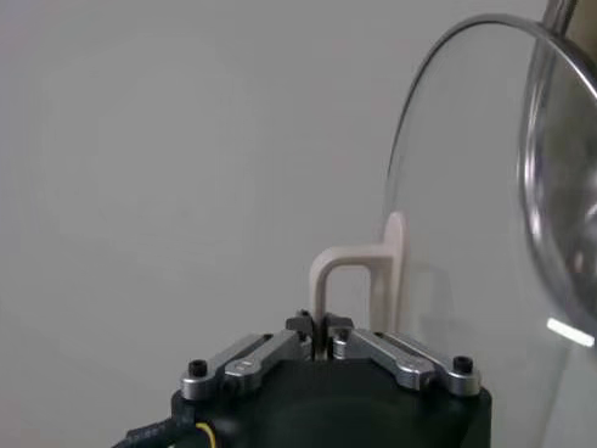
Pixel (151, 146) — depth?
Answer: Somewhere near 55.7 centimeters.
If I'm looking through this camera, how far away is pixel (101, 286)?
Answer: Pixel (101, 286) sits about 61.4 centimeters away.
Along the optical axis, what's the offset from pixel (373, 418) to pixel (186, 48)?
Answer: 38.6 centimeters behind.
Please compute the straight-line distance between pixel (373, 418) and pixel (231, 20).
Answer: ~50.7 centimeters
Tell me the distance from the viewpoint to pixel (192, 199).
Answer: About 56.7 centimeters from the camera.
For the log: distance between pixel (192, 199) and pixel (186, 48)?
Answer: Close to 20.0 centimeters.
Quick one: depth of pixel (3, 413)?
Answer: The camera is 68.5 centimeters from pixel (3, 413).
